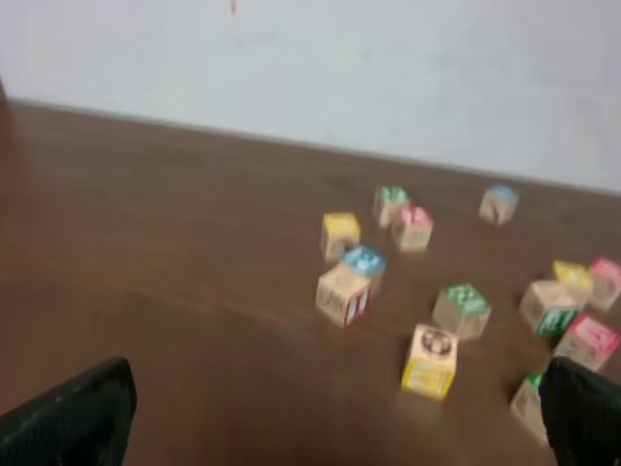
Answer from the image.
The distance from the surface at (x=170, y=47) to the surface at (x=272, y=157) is 0.204 m.
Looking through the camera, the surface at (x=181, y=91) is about 0.605 m away.
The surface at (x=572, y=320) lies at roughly 0.328 m from the camera.
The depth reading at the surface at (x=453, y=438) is 0.255 m.
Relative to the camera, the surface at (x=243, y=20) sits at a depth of 0.545 m.
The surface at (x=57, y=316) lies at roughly 0.311 m from the camera.
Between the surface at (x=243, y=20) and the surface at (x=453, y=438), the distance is 0.525 m.
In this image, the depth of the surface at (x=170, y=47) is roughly 0.577 m.
